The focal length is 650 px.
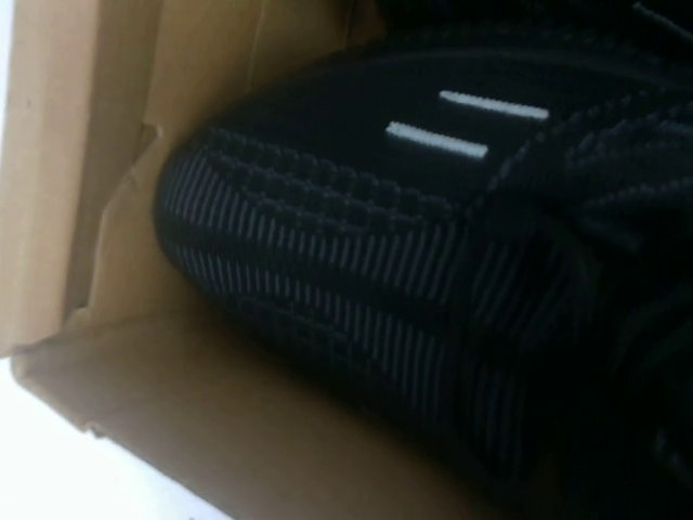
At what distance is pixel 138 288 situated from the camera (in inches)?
7.34

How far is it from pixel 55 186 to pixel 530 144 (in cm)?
10.9

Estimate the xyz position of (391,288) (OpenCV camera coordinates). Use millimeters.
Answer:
(12, 5, 144)

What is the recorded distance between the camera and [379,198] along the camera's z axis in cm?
14.6

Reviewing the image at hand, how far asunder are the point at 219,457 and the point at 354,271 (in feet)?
0.172

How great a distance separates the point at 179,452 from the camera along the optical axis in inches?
5.84

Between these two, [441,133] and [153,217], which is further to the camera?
[153,217]

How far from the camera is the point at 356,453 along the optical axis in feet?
0.525

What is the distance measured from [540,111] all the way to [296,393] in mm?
97

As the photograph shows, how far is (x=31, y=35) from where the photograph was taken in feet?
0.477

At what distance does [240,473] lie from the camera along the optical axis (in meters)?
0.145

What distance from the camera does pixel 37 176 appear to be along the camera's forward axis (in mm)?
155

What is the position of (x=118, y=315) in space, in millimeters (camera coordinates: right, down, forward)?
(-61, 14, 184)

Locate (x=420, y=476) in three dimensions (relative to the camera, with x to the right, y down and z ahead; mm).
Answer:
(20, 50, 156)

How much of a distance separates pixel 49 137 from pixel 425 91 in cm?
8.8

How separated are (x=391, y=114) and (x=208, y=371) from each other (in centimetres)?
8.7

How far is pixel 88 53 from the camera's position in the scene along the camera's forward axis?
0.151 m

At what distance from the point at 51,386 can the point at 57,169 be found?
5.3cm

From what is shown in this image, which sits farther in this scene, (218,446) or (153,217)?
(153,217)

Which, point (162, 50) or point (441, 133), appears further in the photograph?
point (162, 50)

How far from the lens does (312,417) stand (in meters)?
0.171
